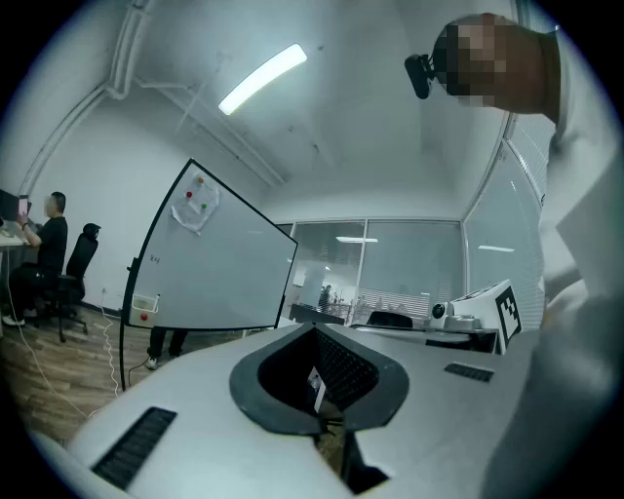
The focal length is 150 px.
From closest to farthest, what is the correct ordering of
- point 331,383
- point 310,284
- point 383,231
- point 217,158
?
1. point 331,383
2. point 383,231
3. point 310,284
4. point 217,158

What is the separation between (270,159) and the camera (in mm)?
2773

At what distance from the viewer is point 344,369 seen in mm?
68

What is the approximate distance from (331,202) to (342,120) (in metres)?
1.33

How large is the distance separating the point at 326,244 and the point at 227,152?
2.70 meters

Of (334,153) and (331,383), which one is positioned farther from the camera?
(334,153)

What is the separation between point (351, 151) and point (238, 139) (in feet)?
7.01

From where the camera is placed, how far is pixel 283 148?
2.51 metres

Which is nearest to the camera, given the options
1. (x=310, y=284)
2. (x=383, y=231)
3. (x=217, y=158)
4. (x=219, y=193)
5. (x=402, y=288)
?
(x=219, y=193)

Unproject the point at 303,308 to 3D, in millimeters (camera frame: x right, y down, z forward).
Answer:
(-115, 805, 1977)

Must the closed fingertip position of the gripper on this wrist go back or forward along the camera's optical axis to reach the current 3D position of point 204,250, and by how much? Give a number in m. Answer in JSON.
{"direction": "forward", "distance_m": 0.628}

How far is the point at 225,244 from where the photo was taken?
86.0cm

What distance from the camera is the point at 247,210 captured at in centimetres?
97.9

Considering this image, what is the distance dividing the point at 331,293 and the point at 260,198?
9.006ft

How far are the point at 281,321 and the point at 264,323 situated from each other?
919mm

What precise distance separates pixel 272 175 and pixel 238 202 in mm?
2628

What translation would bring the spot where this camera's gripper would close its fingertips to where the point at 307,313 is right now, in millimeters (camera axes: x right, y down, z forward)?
(-68, 803, 1819)

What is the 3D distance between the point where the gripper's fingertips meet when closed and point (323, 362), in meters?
0.03

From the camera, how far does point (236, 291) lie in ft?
3.12

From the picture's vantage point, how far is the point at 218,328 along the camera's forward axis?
82.4cm

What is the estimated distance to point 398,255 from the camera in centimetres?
166.9

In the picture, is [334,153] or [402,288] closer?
[402,288]

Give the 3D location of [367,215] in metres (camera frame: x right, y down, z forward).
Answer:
(0.790, -0.505, 2.008)

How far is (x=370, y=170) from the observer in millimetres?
2256

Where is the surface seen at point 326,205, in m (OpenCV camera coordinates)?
(0.237, -0.770, 2.395)

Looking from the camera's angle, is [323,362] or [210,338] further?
[210,338]

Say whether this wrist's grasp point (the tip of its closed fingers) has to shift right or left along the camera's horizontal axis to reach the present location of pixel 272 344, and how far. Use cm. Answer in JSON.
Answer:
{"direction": "left", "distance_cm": 3.0}
